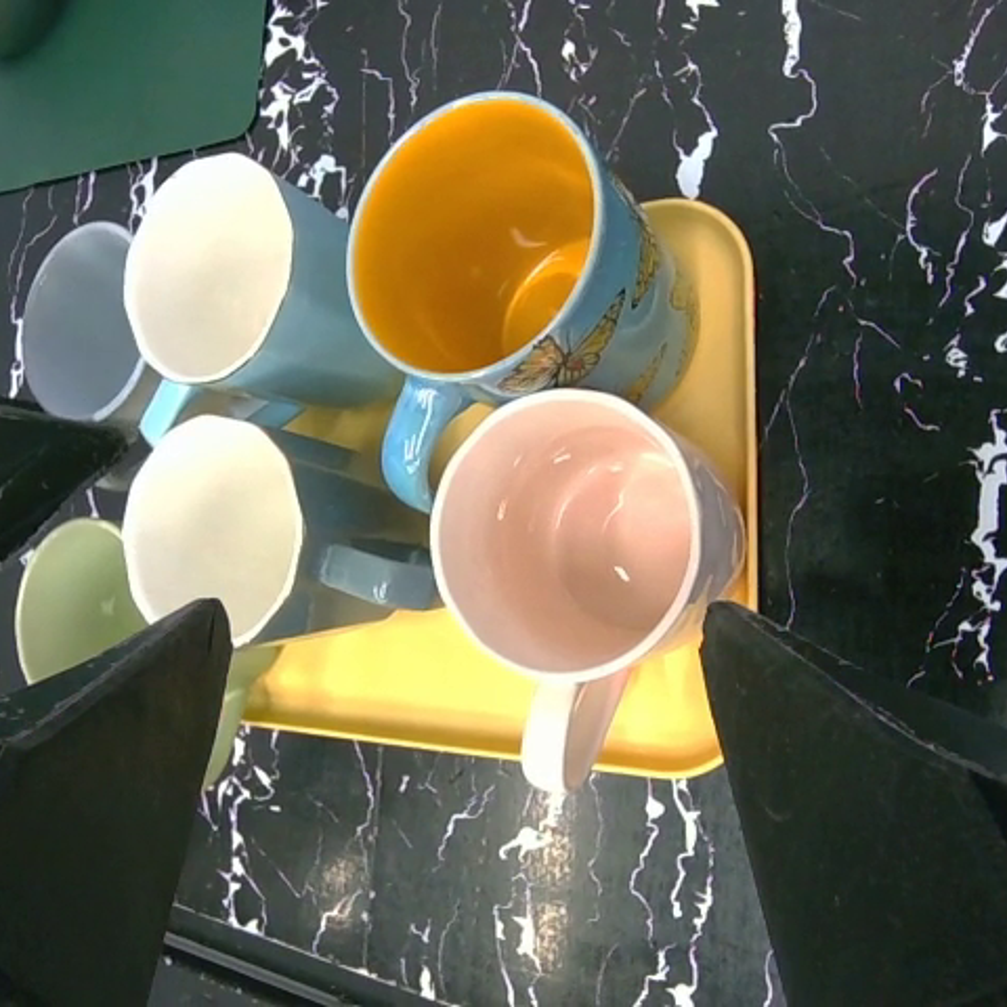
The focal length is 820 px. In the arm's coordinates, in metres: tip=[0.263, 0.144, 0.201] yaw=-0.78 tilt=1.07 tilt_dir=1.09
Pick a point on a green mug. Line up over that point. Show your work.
Green mug: pixel (74, 598)
Spot straight below the gripper: (706, 615)
Offset right in the picture: about -0.266 m
Offset up in the picture: about 0.010 m
Picture right, in the arm's axes = (cos(yaw), sin(yaw)) = (cos(-0.78), sin(-0.78)) = (0.711, -0.703)
Picture up, in the arm's axes = (-sin(yaw), cos(yaw)) = (0.703, 0.711)
Move = offset right * picture right + offset up * picture up = -0.266 * (0.711, -0.703) + 0.010 * (0.703, 0.711) = (-0.182, 0.194) m
New position = tip + move = (0.263, 0.144) + (-0.182, 0.194) = (0.081, 0.338) m
Distance to move = sqrt((-0.182)^2 + 0.194^2) = 0.266 m
Lined up already (within 0.02 m)? 0.266 >= 0.02, so no
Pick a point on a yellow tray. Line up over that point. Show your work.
Yellow tray: pixel (405, 680)
Spot straight below the gripper: (706, 615)
Offset right in the picture: about -0.133 m
Offset up in the picture: about -0.028 m
Picture right, in the arm's axes = (cos(yaw), sin(yaw)) = (cos(-0.78), sin(-0.78)) = (0.711, -0.703)
Picture up, in the arm's axes = (-sin(yaw), cos(yaw)) = (0.703, 0.711)
Move = offset right * picture right + offset up * picture up = -0.133 * (0.711, -0.703) + (-0.028) * (0.703, 0.711) = (-0.114, 0.074) m
New position = tip + move = (0.263, 0.144) + (-0.114, 0.074) = (0.149, 0.218) m
Distance to move = sqrt((-0.114)^2 + 0.074^2) = 0.136 m
Lined up already (within 0.02 m)? 0.136 >= 0.02, so no
